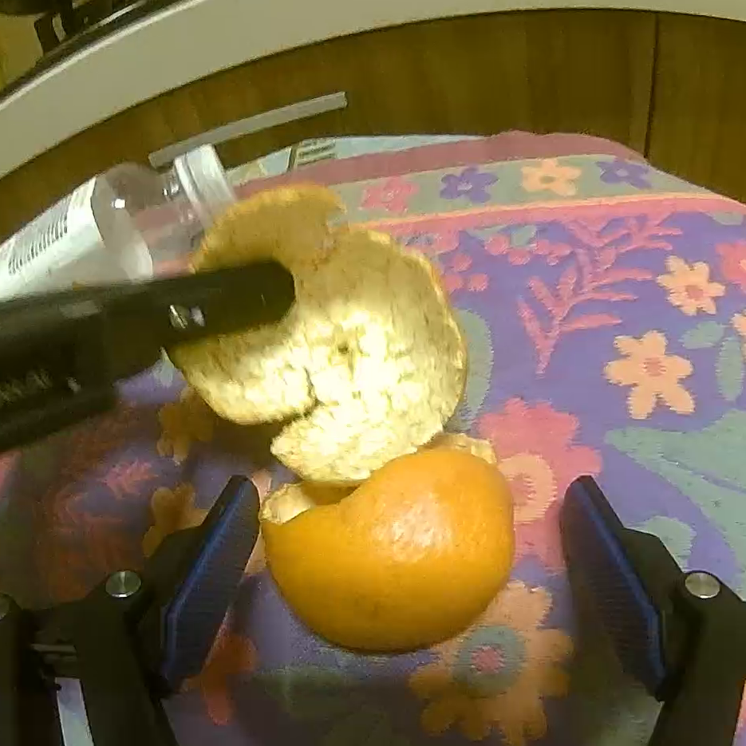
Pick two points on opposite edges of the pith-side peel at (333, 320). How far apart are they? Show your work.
Physical span ≈ 6.1 cm
Edge pixels: (255, 423), (394, 241)
Span in pixels = sqrt((394 - 255)^2 + (423 - 241)^2) = 229 px
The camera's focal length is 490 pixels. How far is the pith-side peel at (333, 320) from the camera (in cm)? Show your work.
Distance from the camera = focal length * physical span / span in pixels = 490 * 6.1 / 229 = 13.1 cm
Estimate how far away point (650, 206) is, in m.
0.189
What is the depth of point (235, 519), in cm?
10.1
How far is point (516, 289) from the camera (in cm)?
17.3
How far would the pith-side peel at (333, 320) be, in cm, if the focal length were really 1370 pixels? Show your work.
Distance from the camera = focal length * physical span / span in pixels = 1370 * 6.1 / 229 = 36.5 cm
